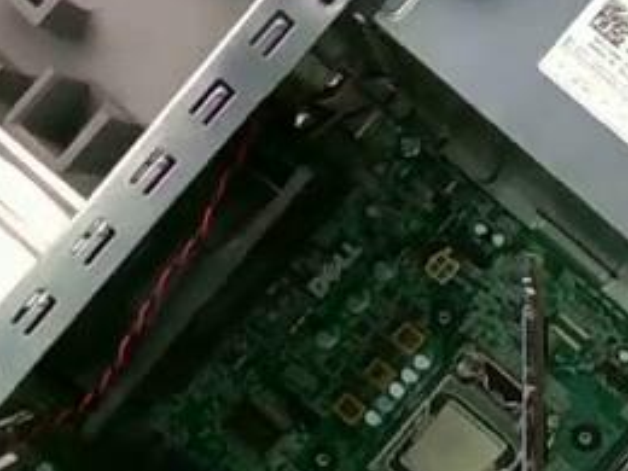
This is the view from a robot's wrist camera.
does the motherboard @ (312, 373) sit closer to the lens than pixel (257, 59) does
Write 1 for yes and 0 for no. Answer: 0
